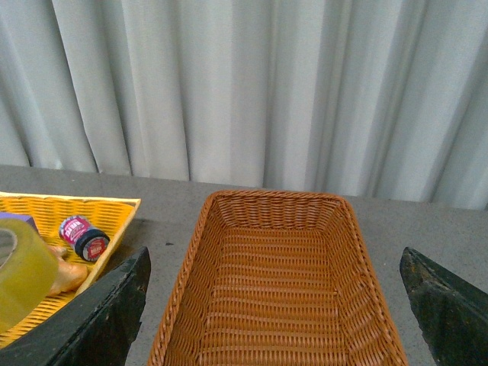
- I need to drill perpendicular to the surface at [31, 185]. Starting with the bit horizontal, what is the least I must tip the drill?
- 90°.
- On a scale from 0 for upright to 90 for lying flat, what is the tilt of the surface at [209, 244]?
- 29°.
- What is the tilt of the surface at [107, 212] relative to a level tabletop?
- 65°.
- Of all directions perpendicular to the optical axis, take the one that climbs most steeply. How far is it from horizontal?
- 60°.
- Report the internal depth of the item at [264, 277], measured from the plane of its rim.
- 5.7 centimetres.
